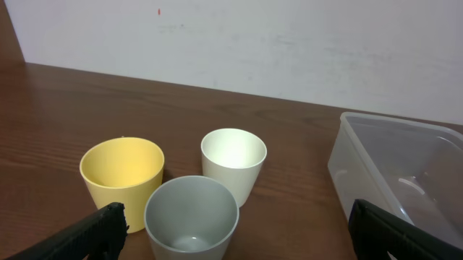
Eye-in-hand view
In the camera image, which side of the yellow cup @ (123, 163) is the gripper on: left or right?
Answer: right
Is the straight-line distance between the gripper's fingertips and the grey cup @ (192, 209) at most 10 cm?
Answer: nope
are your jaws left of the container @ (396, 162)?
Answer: yep
